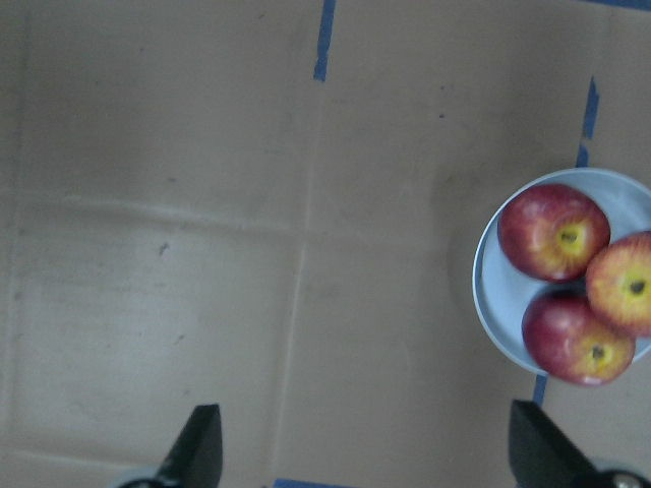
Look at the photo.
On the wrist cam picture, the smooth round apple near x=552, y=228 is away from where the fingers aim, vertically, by 5cm up.
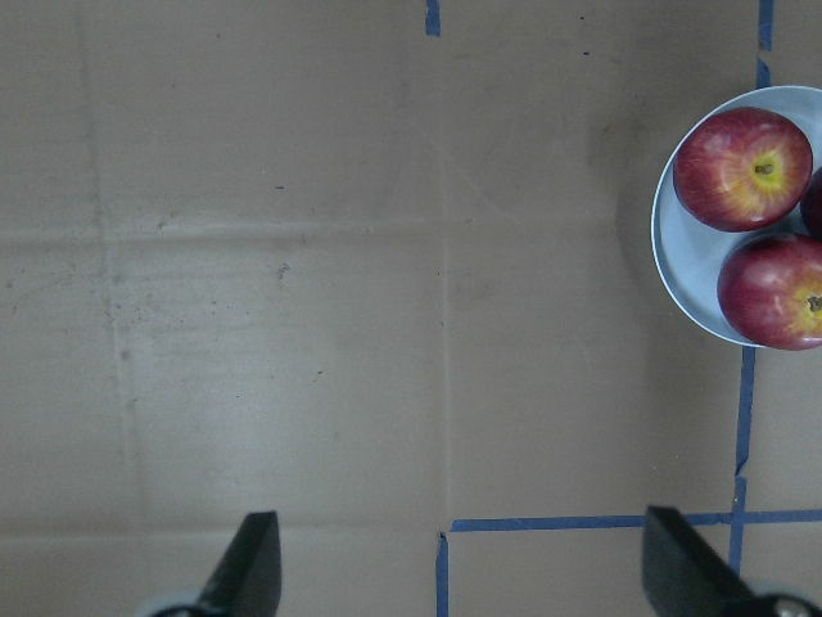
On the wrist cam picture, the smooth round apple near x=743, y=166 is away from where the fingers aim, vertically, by 12cm up.
